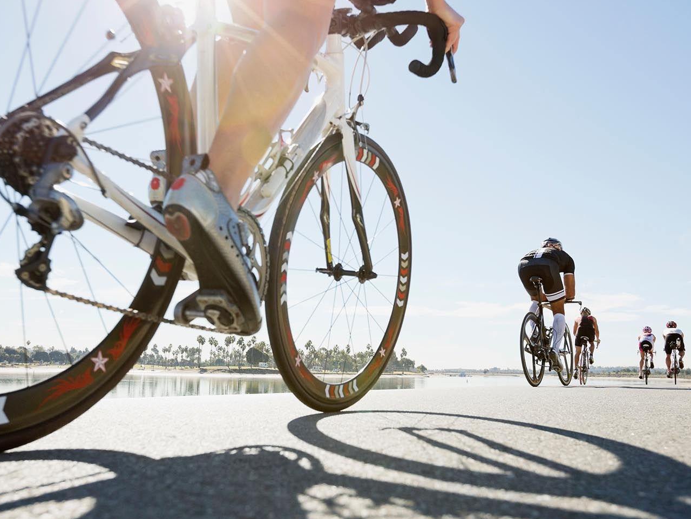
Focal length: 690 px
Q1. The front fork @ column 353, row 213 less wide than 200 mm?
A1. yep

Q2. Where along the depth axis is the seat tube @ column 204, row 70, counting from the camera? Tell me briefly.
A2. Approximately 1066 mm.

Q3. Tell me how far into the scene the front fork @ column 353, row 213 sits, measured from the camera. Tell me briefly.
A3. Approximately 1633 mm.

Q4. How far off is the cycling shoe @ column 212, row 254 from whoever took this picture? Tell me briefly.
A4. Roughly 898 mm.

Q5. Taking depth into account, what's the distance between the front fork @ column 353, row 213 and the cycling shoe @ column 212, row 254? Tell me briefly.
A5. Close to 778 mm.

